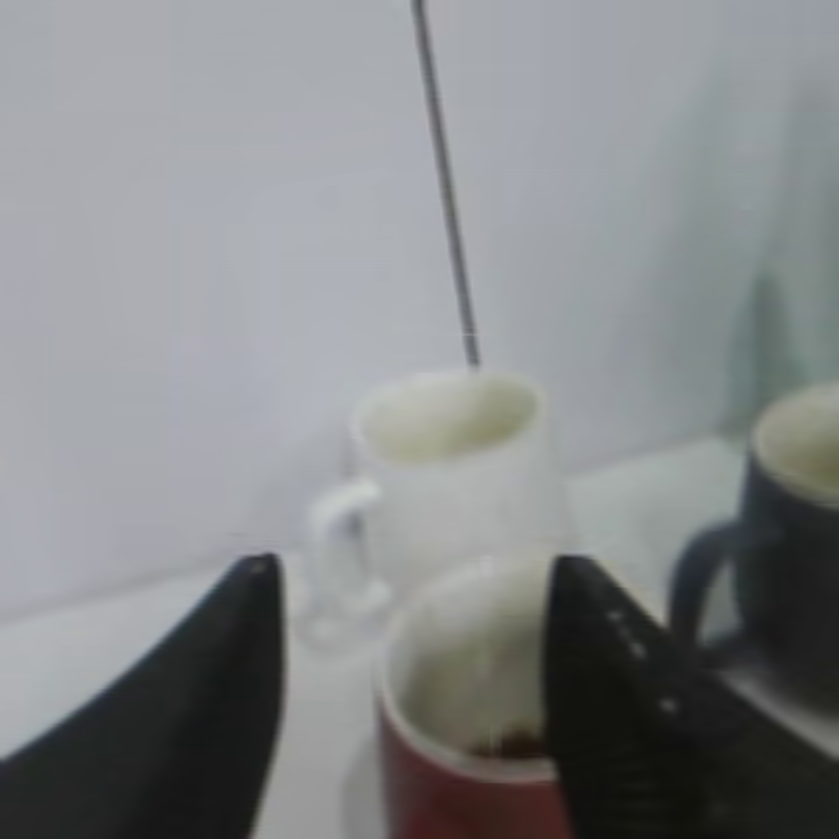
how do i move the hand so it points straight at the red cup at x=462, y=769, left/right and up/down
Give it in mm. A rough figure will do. right: 13, down: 75
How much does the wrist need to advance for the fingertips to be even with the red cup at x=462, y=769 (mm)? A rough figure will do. 53
